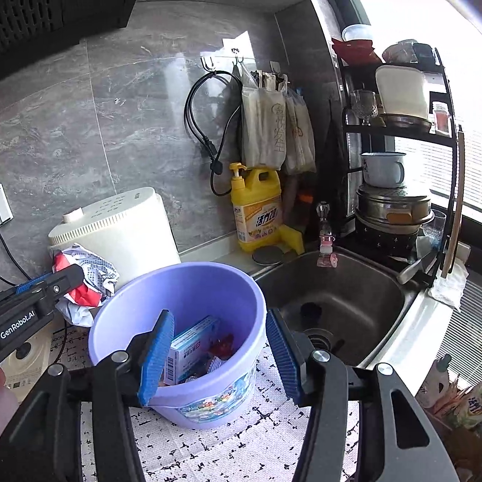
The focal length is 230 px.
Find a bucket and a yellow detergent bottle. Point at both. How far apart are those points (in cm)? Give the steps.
Bucket: at (194, 291), depth: about 31.9 cm
Yellow detergent bottle: at (256, 200), depth: about 55.6 cm
Gap across the image: about 22.9 cm
Depth gap = 55.6 - 31.9 = 23.7 cm
Straight-line distance = sqrt(gap across the image^2 + depth gap^2) = sqrt(22.9^2 + 23.7^2) = 33.0 cm
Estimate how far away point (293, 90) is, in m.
0.496
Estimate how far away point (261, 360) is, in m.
0.330
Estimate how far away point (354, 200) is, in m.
0.572
